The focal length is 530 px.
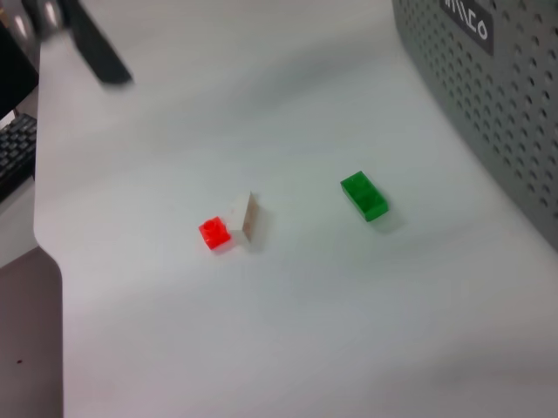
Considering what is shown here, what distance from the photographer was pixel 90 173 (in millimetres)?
430

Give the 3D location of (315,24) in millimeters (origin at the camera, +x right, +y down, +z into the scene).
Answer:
(27, -164, 463)

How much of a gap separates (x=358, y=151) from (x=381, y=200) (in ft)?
0.186

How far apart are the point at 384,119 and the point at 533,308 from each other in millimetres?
164

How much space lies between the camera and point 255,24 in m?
0.490

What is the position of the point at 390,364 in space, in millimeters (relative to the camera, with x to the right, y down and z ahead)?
(54, 77, 269)

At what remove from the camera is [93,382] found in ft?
1.022

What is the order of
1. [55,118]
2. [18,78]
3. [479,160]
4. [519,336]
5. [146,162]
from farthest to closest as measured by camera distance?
[18,78], [55,118], [146,162], [479,160], [519,336]

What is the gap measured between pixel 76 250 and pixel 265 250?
0.478 feet

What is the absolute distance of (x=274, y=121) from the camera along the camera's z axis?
404 mm

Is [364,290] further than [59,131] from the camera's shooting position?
No

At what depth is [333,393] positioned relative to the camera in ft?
0.879

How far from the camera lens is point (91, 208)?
1.325ft

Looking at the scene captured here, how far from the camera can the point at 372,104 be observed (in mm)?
384

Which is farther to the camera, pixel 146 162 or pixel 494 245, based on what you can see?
pixel 146 162

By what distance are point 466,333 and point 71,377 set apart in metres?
0.227

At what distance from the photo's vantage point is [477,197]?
0.312m

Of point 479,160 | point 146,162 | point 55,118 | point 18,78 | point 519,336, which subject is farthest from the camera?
point 18,78

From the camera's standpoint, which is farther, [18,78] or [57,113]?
[18,78]

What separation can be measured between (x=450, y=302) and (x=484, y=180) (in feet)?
0.273

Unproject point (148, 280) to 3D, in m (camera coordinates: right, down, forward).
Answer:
(-0.088, 0.045, 0.346)

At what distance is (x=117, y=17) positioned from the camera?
1.883ft

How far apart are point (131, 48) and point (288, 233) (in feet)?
0.993
